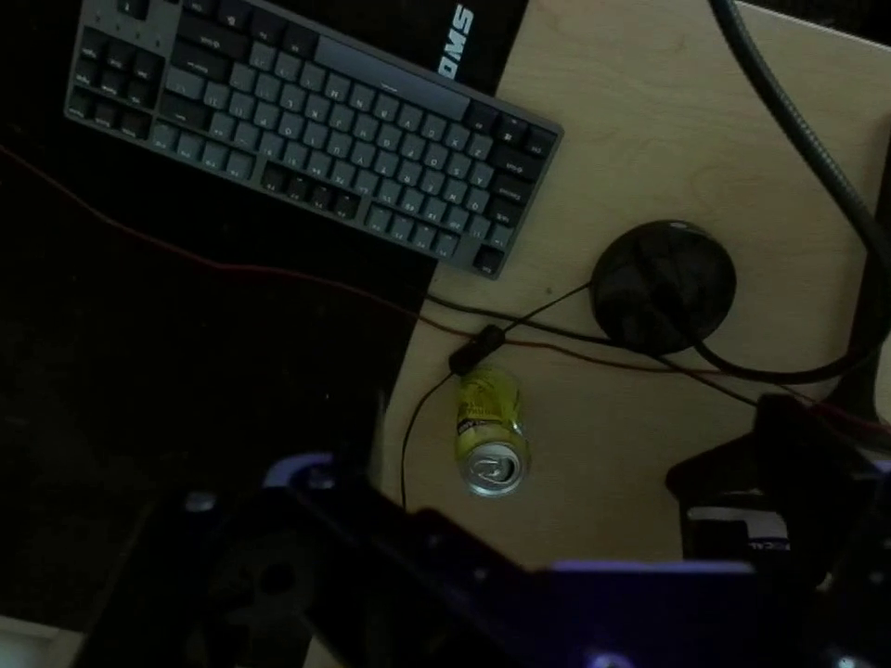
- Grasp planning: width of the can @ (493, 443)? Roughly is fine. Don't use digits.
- Two inches
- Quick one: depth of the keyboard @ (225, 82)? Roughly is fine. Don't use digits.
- Twenty inches
